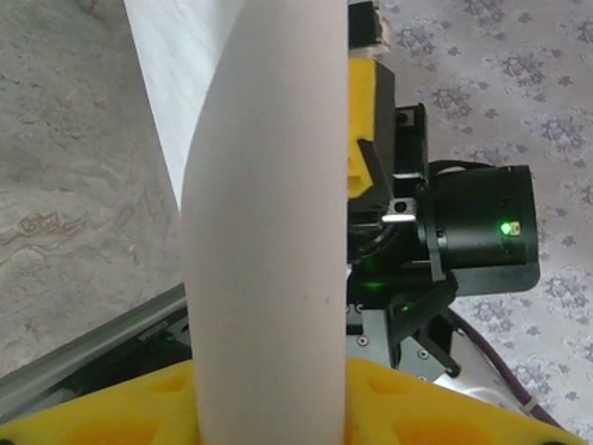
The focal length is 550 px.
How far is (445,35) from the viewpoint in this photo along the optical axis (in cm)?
65.8

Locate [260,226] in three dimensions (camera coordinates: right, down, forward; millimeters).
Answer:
(-4, 0, 61)

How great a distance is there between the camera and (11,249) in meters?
0.250

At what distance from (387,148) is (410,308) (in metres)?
0.129

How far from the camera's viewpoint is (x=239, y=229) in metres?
0.061

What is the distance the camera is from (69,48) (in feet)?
0.776

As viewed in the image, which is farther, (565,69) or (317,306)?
(565,69)

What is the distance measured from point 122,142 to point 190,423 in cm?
26.1

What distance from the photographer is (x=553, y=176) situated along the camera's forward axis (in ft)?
2.135

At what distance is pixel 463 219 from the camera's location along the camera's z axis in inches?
11.93

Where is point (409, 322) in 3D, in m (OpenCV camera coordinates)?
(0.063, 0.056, 0.318)

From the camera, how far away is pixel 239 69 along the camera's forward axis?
2.27 inches

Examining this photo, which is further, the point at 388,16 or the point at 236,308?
the point at 388,16

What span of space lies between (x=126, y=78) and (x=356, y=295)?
17.6 cm

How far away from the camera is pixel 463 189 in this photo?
30.7 centimetres

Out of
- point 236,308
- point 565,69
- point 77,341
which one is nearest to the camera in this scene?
point 236,308

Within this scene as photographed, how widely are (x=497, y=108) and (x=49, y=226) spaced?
54.7 centimetres

